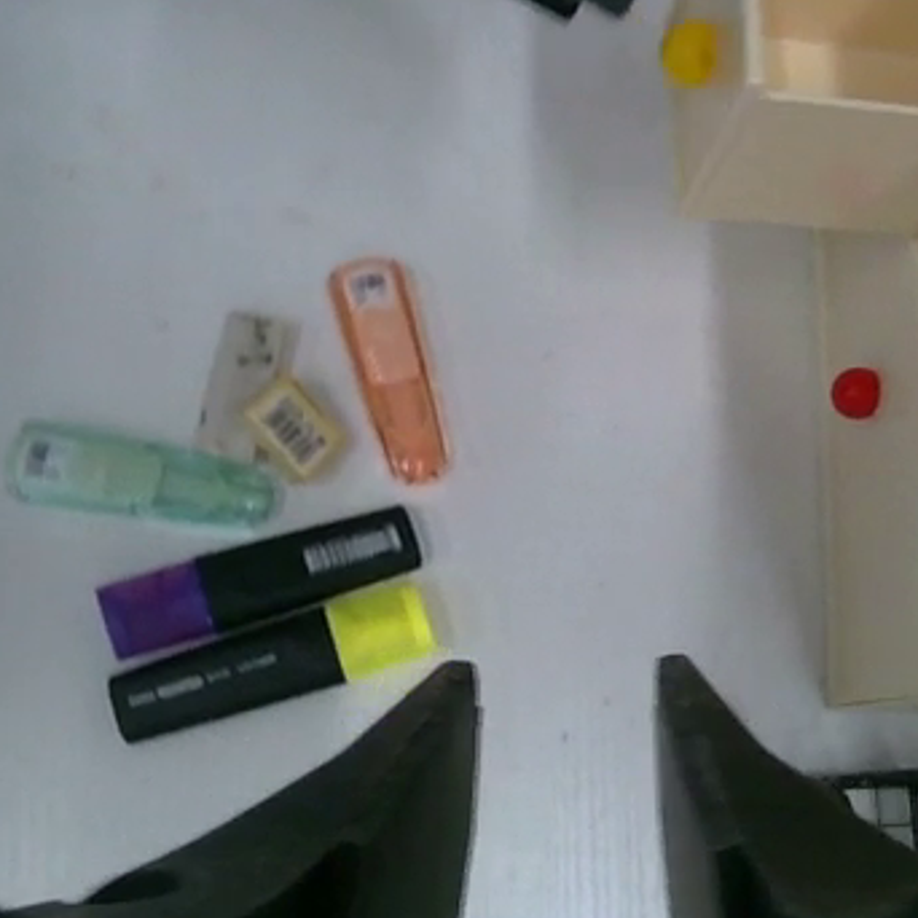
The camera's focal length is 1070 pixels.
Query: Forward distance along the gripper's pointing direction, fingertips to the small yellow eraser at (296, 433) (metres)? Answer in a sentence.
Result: Along the tool axis, the small yellow eraser at (296, 433) sits beyond the tool tip by 0.181 m.
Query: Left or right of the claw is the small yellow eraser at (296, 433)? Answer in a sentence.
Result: The small yellow eraser at (296, 433) lies to the gripper's left.
